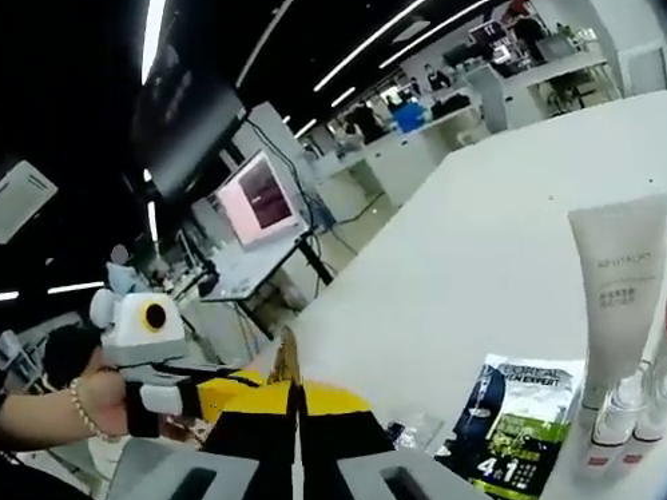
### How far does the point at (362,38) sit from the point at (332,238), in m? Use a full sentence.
The distance from the point at (332,238) to the point at (362,38) is 3.63 meters.

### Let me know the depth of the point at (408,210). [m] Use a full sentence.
The photo places the point at (408,210) at a depth of 0.82 meters.

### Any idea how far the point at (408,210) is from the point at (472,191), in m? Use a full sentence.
The estimated distance from the point at (472,191) to the point at (408,210) is 0.22 meters.

